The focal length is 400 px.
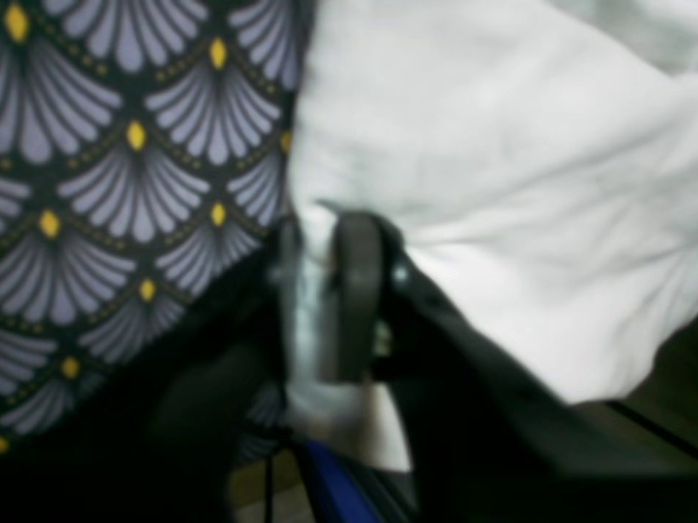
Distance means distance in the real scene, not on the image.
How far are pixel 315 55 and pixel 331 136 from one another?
0.070 ft

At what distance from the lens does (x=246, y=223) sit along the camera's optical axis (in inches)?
4.39

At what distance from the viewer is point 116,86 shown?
3.34 inches

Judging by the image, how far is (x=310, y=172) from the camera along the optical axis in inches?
4.23

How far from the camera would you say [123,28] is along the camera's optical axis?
0.08 metres

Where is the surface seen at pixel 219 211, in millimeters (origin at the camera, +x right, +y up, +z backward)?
(-36, 14, -108)

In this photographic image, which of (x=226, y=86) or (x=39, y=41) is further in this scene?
(x=226, y=86)

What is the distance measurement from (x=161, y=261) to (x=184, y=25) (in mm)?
58

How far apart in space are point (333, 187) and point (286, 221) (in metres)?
0.02

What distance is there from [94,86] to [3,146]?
2.2cm

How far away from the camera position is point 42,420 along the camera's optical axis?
0.327 ft

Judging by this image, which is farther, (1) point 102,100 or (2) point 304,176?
(2) point 304,176

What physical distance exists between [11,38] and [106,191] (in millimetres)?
33

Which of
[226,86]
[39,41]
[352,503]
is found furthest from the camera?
[352,503]

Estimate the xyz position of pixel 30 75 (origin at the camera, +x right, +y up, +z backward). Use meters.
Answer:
(-0.064, 0.038, -0.075)

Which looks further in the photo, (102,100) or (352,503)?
(352,503)

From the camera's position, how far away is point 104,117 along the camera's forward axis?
0.280 ft

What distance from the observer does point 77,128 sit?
83mm

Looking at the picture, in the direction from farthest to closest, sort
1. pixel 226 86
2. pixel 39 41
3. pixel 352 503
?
pixel 352 503 → pixel 226 86 → pixel 39 41

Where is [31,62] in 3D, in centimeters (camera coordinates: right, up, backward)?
(-6.3, 4.0, -7.4)

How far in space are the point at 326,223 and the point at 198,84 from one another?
0.05m

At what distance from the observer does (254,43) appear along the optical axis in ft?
0.33

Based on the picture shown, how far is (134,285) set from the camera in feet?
0.33
